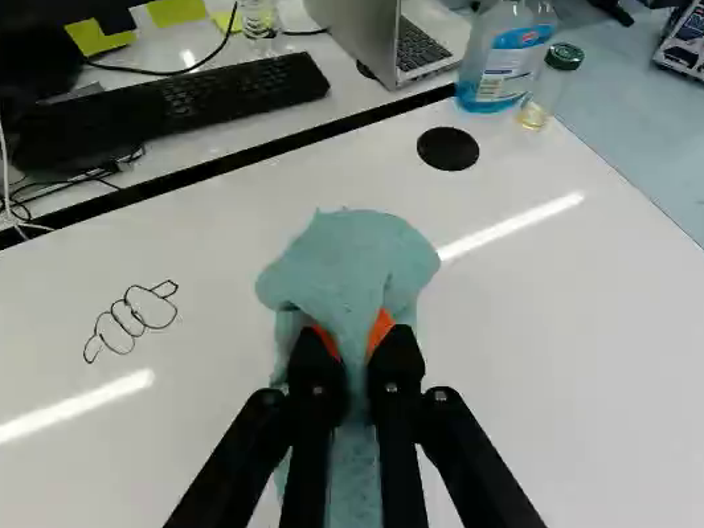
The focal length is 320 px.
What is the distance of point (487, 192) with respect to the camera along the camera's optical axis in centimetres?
42.5

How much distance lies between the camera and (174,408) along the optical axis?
0.995ft

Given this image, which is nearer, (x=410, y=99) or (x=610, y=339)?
(x=610, y=339)

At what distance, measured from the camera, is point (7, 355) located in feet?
1.052

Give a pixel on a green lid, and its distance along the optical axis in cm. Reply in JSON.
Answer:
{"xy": [565, 57], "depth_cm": 39.4}

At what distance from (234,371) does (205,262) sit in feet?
0.447

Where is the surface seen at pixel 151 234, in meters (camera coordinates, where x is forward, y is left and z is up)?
(0.396, 0.251, 0.037)

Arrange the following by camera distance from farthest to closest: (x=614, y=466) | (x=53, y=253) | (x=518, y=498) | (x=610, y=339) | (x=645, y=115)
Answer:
(x=645, y=115) > (x=53, y=253) > (x=610, y=339) > (x=614, y=466) > (x=518, y=498)

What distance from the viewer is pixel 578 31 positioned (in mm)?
2016

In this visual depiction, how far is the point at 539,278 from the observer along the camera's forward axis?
1.199 feet

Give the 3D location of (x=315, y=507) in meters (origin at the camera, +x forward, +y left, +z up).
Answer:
(0.088, 0.010, -0.068)

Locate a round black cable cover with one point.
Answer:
(449, 148)

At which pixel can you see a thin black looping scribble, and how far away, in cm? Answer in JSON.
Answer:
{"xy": [132, 320], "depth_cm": 34.2}

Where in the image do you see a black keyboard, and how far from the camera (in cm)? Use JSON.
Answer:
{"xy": [172, 103], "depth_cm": 46.2}

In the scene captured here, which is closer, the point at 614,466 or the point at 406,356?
the point at 406,356

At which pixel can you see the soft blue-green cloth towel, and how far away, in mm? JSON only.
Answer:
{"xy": [350, 262], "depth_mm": 147}

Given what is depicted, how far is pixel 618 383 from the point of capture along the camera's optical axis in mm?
310

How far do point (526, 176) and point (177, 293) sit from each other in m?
0.473

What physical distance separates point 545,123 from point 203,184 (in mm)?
520

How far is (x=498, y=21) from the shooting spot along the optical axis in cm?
39.1

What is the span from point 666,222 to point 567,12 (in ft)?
8.735

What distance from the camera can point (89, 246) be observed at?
0.383 meters
